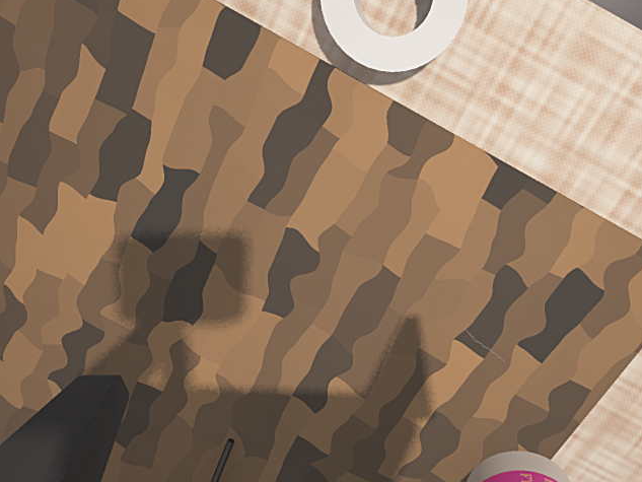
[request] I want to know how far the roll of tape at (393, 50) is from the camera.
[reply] 238 mm
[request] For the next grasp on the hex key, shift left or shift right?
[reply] Left
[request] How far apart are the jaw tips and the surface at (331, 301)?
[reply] 205 mm
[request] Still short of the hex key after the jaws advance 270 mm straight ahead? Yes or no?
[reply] No
